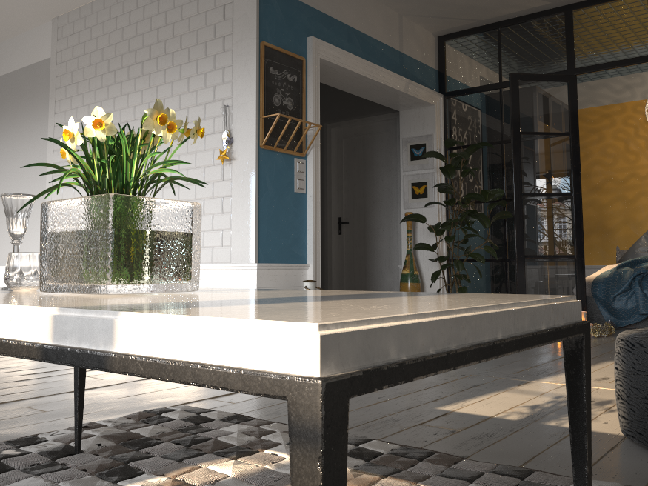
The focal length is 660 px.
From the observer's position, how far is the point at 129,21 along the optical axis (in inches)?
215

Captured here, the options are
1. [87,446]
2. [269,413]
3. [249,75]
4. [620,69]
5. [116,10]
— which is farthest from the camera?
[620,69]

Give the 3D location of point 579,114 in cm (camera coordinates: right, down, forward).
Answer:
(333, -168, 854)

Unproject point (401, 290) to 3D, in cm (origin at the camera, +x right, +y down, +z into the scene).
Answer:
(76, 46, 652)

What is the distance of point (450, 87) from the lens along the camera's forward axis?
6.74 meters

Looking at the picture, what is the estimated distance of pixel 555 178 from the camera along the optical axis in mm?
5906

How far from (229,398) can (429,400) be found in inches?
33.7

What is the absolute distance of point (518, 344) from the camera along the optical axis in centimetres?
84

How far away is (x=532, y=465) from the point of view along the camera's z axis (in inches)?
74.7

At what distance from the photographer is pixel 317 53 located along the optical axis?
509 centimetres

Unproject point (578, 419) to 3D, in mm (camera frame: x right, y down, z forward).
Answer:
(408, 282, 1075)

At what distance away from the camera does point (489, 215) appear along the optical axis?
6.10 metres

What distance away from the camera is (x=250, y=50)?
181 inches

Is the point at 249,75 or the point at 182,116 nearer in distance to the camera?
the point at 249,75

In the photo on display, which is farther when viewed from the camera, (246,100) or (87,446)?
(246,100)

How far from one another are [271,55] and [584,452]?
160 inches

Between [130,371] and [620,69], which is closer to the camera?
[130,371]

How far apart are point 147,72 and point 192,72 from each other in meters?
0.56

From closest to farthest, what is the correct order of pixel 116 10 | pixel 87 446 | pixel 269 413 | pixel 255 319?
pixel 255 319 < pixel 87 446 < pixel 269 413 < pixel 116 10

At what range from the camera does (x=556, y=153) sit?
5.92 meters

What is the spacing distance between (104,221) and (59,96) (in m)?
5.58

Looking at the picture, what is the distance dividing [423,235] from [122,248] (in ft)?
18.9

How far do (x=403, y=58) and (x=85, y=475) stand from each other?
17.3 ft
